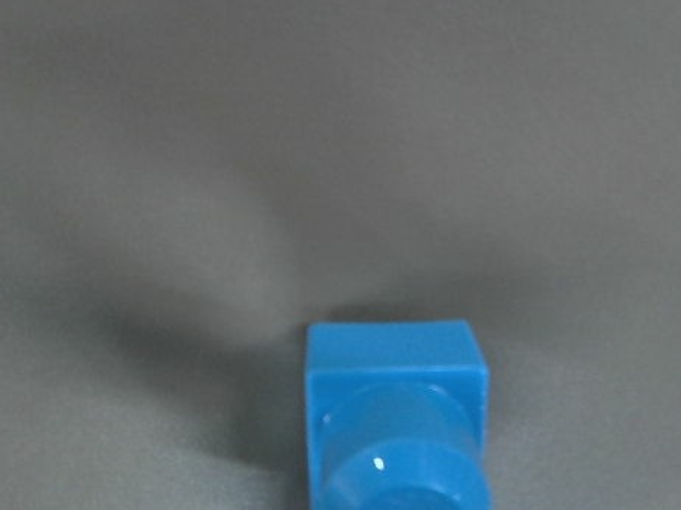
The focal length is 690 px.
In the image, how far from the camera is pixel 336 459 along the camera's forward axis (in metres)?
0.118

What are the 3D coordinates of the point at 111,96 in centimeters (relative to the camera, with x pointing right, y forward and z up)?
(-4.3, 12.7, 3.0)

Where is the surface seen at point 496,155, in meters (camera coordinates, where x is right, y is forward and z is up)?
(0.032, 0.140, 0.020)

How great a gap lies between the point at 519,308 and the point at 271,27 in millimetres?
81

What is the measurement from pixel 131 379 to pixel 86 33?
7.2 centimetres

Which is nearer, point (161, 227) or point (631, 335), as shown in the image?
point (161, 227)

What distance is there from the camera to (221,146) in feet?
0.437

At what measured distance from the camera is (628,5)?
0.132 m

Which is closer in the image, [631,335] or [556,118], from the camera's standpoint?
[556,118]

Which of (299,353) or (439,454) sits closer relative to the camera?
(439,454)

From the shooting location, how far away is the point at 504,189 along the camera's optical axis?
143 mm

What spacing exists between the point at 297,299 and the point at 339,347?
0.055ft

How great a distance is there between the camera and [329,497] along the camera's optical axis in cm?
11.6

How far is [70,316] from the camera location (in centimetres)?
14.2

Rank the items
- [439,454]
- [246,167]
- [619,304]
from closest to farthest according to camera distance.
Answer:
[439,454]
[246,167]
[619,304]

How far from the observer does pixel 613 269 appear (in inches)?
6.01

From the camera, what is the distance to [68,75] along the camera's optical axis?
0.125m

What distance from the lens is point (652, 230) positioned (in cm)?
15.0

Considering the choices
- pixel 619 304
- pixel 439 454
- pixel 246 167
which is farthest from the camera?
pixel 619 304

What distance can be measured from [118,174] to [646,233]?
0.112 meters

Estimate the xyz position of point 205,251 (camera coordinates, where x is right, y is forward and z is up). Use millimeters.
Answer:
(-28, 141, 1)

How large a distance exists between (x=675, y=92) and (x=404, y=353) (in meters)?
0.077

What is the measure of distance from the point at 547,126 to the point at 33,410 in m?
0.125
